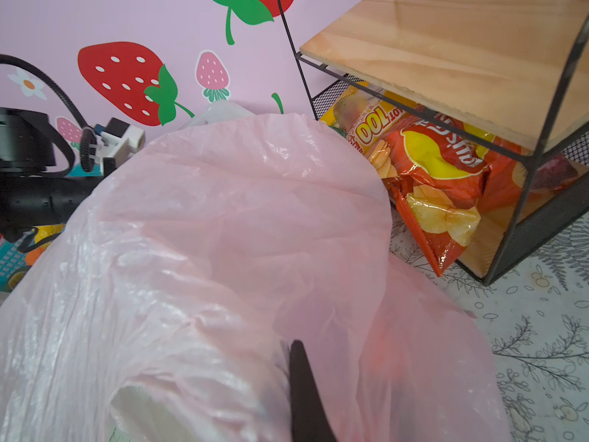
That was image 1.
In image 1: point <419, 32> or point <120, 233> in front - Point <120, 233>
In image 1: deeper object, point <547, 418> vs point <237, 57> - Point <237, 57>
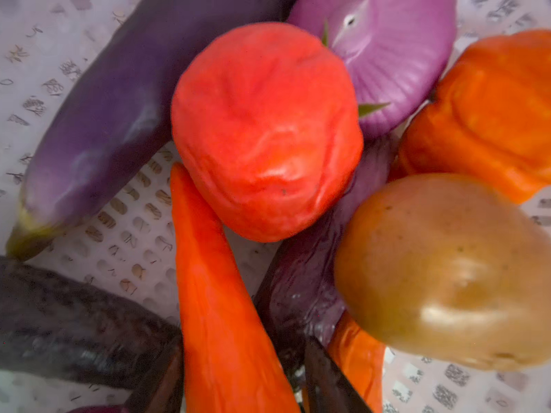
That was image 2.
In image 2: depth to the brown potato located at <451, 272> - 6.4 cm
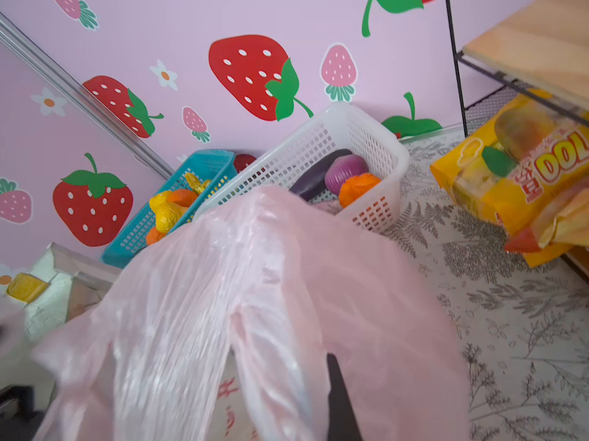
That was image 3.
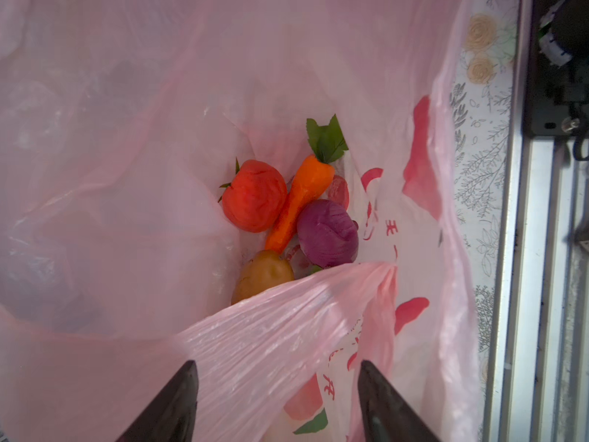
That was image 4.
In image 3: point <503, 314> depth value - 24.8 cm
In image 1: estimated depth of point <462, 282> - 25.7 cm
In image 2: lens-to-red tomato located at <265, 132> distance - 6.5 cm
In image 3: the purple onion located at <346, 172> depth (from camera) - 41.3 cm
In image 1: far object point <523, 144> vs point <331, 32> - Point <331, 32>
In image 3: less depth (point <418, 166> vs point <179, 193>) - Point <418, 166>
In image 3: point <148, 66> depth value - 62.5 cm
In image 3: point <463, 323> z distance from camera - 26.5 cm
